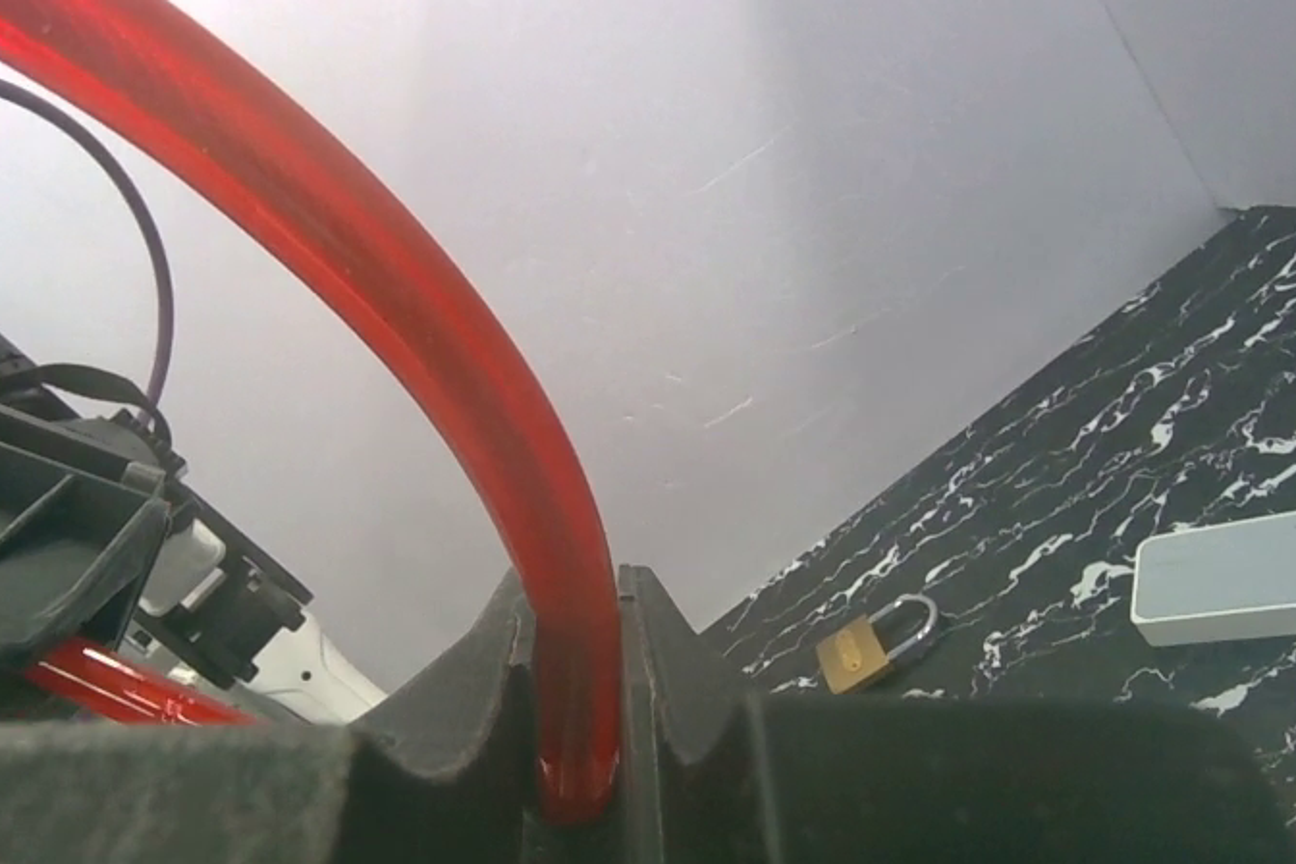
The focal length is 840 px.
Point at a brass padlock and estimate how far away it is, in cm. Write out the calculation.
Position in the image: (853, 654)
Edge pixels: (824, 677), (935, 603)
Size in pixels = sqrt((935 - 824)^2 + (677 - 603)^2) = 133 px
Real size ≈ 10.2 cm
Distance from the camera = focal length * real size / size in pixels = 840 * 10.2 / 133 = 64.4 cm
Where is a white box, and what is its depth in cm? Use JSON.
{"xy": [1262, 577], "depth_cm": 45.1}
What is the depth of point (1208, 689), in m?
0.450
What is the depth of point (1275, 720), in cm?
41.5
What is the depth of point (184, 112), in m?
0.076
